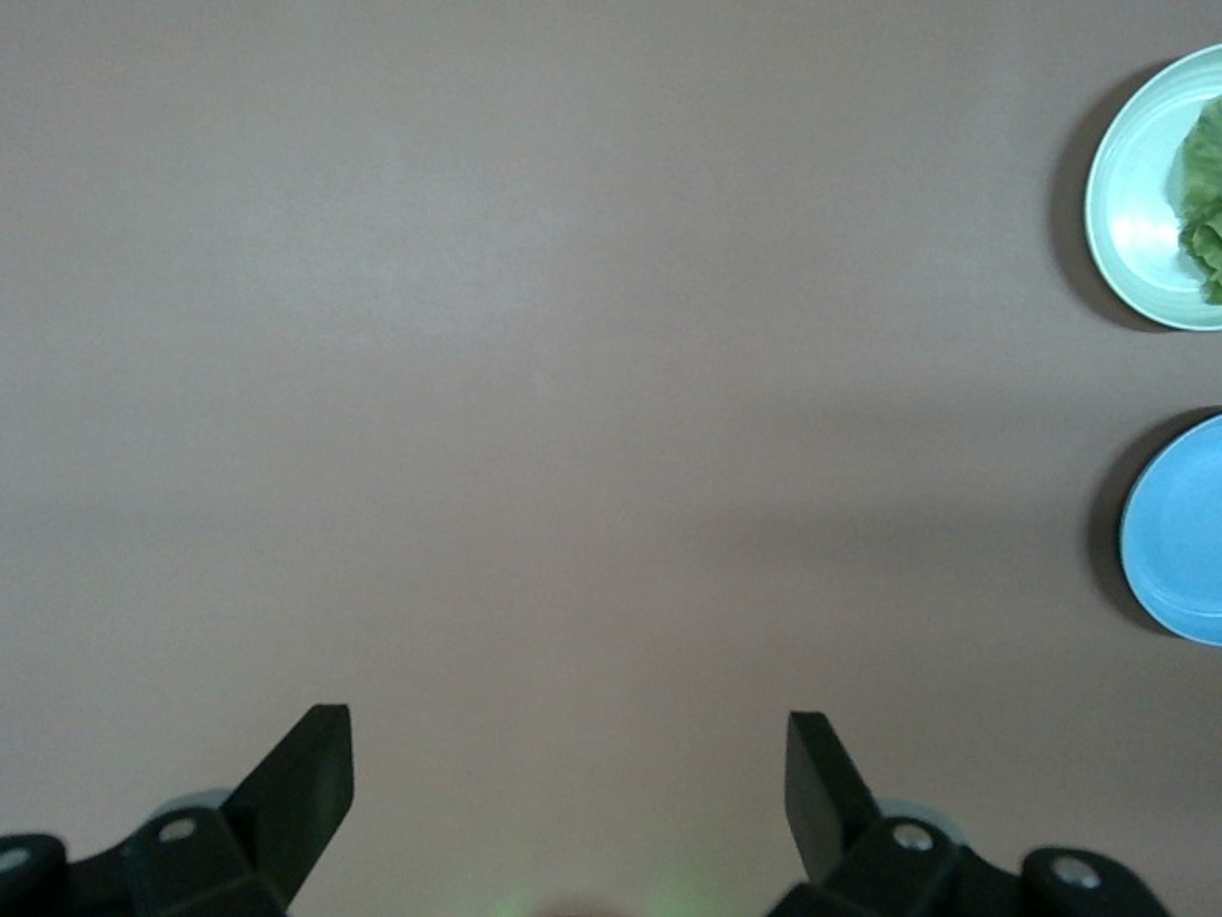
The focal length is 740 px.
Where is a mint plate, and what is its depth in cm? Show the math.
Location: (1142, 190)
Edges: (1153, 77), (1153, 319)
Span in pixels = 319 - 77 = 242 px
Actual span ≈ 17.1 cm
Depth = focal length · actual span / span in pixels = 740 · 17.1 / 242 = 52.3 cm
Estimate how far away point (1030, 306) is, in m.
0.577
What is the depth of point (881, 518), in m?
0.613
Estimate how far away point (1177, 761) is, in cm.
64.2
